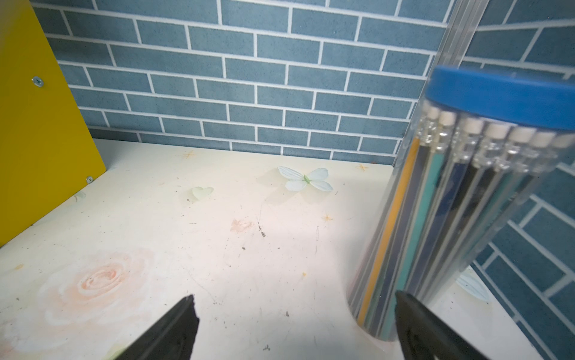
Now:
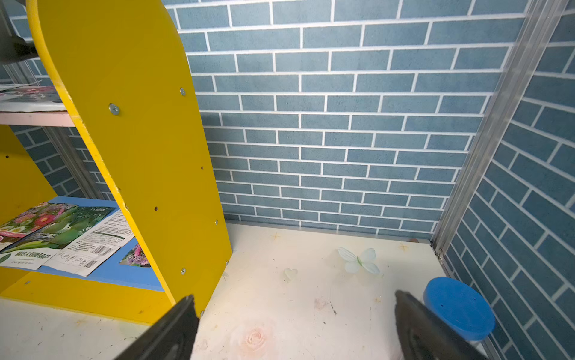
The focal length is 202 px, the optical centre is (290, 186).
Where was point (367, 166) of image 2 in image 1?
[320, 43]
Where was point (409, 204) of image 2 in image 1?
[371, 111]
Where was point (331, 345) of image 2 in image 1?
[250, 277]
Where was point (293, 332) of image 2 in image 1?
[184, 265]
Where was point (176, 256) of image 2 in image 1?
out of view
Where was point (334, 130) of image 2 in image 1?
out of view
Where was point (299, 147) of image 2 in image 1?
[219, 0]
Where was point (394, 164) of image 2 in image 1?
[356, 41]
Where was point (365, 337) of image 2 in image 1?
[308, 262]
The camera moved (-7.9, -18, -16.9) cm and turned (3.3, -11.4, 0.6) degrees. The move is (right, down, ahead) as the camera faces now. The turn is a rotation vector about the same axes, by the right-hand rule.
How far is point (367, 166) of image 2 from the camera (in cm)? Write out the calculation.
Same point in image 1: (320, 43)
Lens distortion: small, but non-square pixels can throw off triangulation
Estimated depth ≈ 54.6 cm
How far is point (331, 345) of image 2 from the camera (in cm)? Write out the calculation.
Same point in image 1: (250, 277)
Lens distortion: small, but non-square pixels can throw off triangulation
Estimated depth ≈ 39.5 cm
